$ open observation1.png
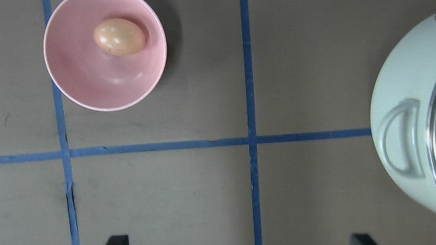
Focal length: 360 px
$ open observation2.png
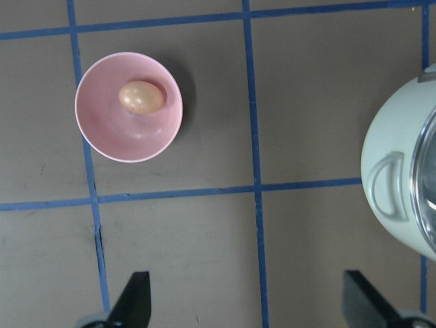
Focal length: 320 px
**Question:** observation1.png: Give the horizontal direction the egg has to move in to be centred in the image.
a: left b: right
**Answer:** b

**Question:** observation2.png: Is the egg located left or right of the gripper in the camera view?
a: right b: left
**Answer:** b

